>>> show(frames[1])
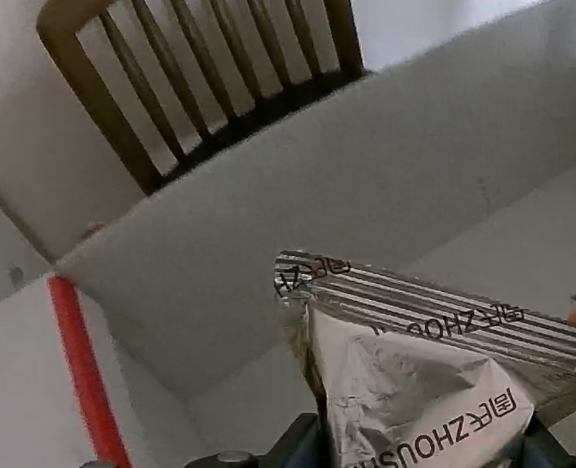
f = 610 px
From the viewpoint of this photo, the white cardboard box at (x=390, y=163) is 25.2 centimetres away.
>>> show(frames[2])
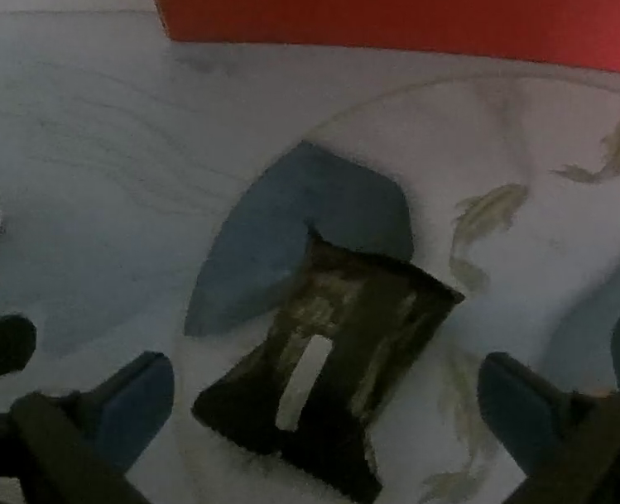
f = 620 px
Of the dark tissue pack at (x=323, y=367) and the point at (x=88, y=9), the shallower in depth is the dark tissue pack at (x=323, y=367).
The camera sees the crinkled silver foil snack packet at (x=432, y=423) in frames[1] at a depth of 13.2 centimetres.
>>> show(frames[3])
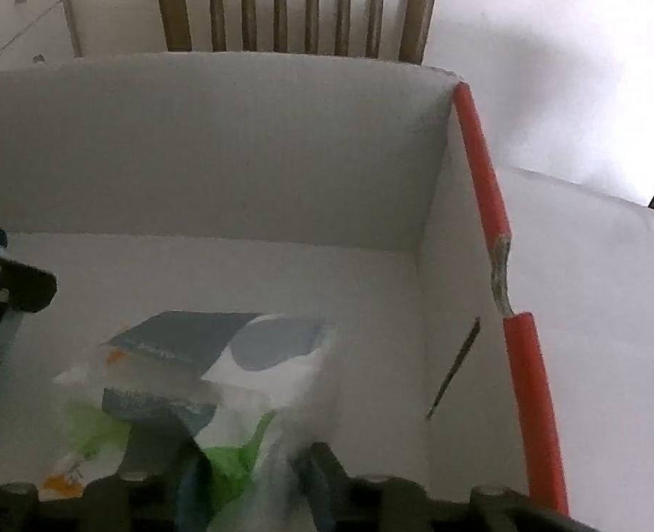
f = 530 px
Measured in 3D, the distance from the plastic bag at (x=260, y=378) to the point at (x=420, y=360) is 12.3 centimetres.
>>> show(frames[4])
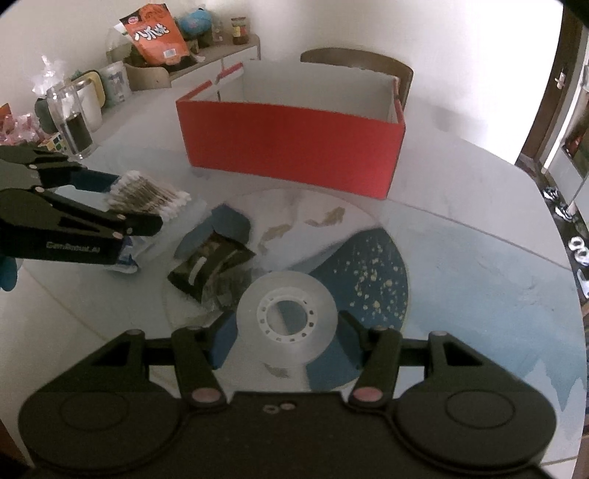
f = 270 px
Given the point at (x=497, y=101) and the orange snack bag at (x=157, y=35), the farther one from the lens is the point at (x=497, y=101).
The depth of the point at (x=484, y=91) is 76.5 centimetres.
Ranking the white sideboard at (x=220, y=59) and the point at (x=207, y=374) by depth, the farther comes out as the white sideboard at (x=220, y=59).
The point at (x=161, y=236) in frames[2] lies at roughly 23.5 centimetres from the camera.
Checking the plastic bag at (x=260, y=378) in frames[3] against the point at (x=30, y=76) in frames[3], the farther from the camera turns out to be the point at (x=30, y=76) in frames[3].
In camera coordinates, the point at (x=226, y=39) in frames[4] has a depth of 97.7 centimetres.
